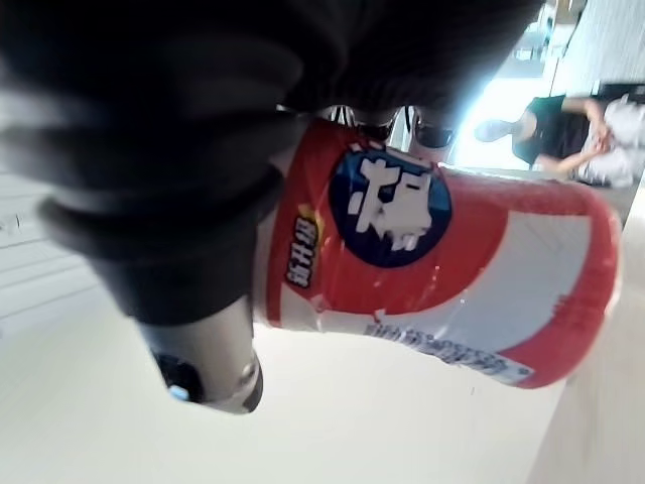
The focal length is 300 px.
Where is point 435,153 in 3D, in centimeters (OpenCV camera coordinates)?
(4.9, -4.1, 12.4)

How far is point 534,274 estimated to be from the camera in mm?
77

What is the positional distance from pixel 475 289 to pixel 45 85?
9.2cm

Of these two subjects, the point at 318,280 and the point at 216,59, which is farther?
the point at 318,280

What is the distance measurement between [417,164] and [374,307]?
4.0 cm

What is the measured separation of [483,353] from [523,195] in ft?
0.146

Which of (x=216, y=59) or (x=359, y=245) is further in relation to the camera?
(x=359, y=245)

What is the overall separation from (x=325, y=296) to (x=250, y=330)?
0.023 meters

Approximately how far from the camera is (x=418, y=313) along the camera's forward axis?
0.259 feet

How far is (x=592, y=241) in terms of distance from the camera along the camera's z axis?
76 mm

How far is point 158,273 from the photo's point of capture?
60 millimetres

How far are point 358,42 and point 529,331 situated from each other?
81 millimetres

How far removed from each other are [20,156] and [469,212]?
0.306 feet

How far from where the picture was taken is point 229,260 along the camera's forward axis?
6.5cm

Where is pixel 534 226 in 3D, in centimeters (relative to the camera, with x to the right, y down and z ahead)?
(5.7, -0.7, 7.8)

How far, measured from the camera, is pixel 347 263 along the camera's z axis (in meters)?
0.078

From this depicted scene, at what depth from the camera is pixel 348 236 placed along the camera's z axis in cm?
7.7

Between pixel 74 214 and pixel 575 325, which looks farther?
pixel 575 325

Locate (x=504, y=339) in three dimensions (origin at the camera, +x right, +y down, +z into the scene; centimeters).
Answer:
(5.0, 2.3, 8.0)

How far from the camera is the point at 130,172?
4.8cm

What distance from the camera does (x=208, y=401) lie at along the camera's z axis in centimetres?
8.4
